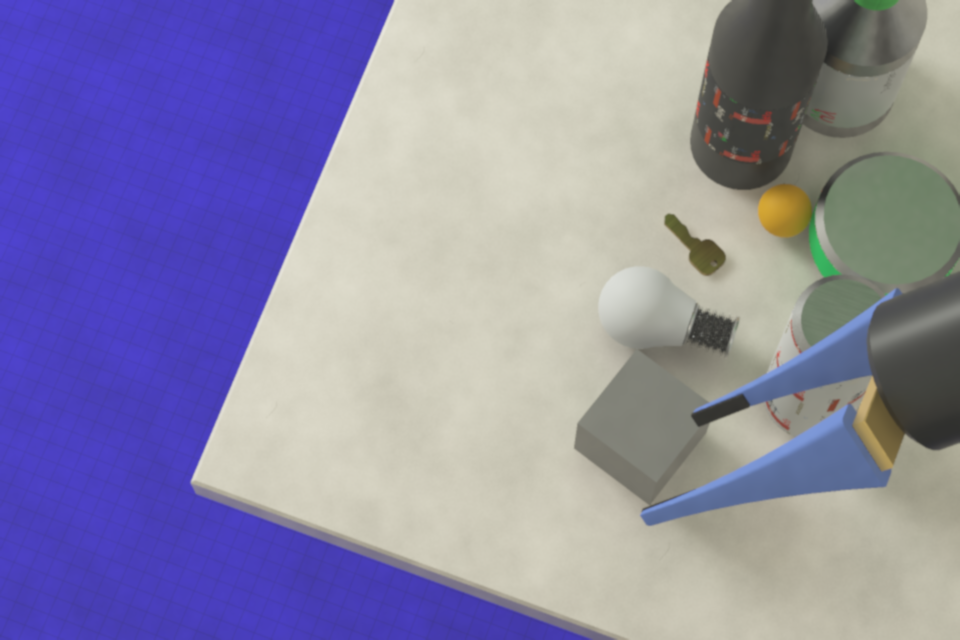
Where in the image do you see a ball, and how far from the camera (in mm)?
(785,210), 1240 mm

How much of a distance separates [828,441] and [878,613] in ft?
1.162

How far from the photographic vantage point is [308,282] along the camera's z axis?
1.260 metres

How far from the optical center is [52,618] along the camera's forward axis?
206.0 cm

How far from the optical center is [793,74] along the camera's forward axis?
113.7 cm

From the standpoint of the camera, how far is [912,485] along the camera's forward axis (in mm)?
1221

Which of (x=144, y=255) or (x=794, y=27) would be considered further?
(x=144, y=255)

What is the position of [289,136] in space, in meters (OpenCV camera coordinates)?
(-0.191, -0.184, 2.211)

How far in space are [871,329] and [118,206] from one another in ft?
4.605

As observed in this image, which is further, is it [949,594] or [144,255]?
[144,255]

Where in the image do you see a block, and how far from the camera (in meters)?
(641, 427), 1.177 meters

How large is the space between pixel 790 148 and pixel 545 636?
0.906m

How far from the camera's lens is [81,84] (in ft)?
7.317

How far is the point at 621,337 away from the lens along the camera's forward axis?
3.997 ft

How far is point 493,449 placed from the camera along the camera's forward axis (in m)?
1.228

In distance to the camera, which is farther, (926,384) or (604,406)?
(604,406)

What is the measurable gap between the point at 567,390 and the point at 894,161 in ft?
0.738

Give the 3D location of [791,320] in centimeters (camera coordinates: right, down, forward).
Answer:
(15.7, 0.0, 111.6)

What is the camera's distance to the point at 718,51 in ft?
3.769
